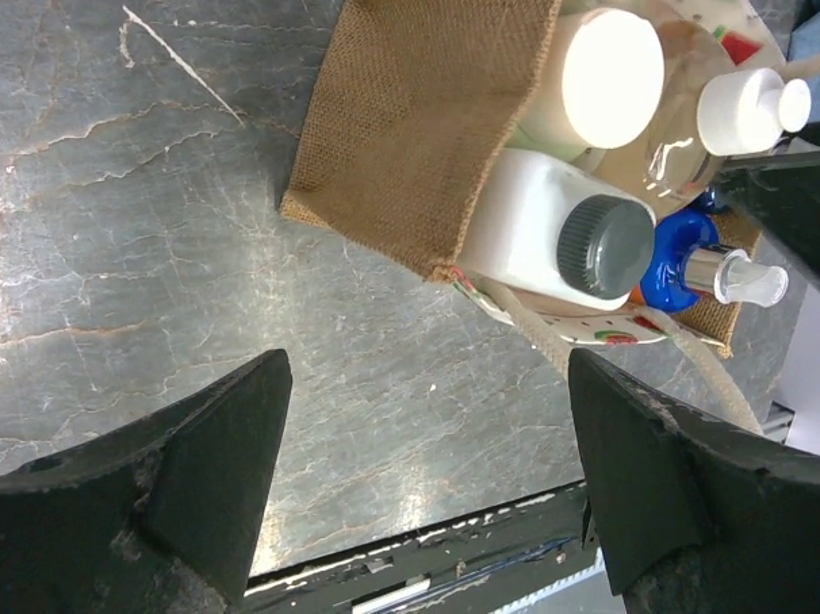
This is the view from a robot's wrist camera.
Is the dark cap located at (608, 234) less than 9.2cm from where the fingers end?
yep
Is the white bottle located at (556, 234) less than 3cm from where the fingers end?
nope
